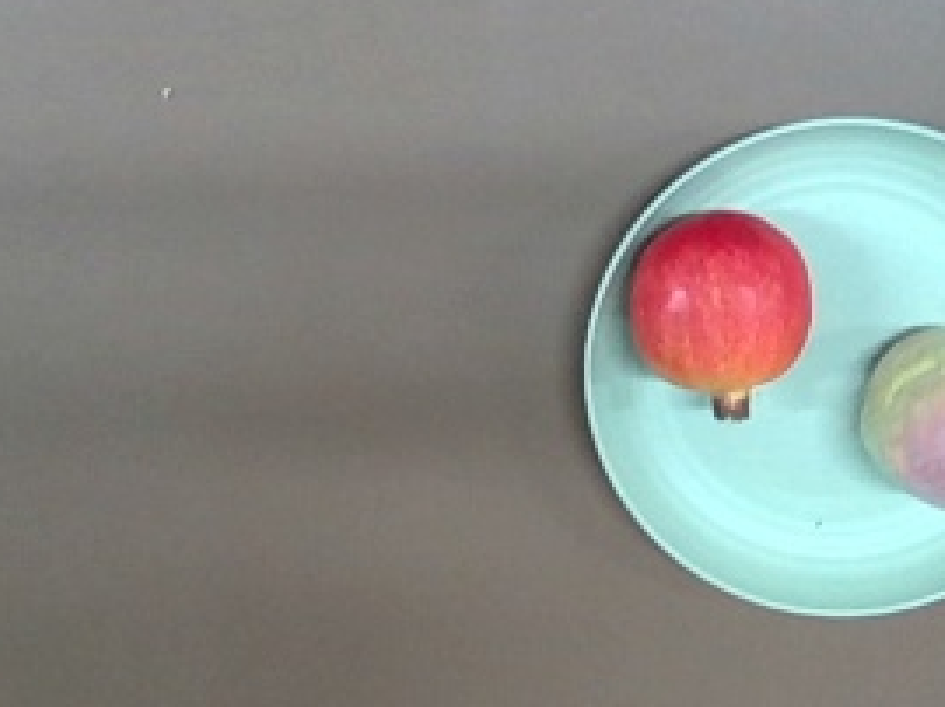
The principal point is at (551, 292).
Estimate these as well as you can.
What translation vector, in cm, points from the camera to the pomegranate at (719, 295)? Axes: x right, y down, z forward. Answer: (6.8, 0.1, 55.0)
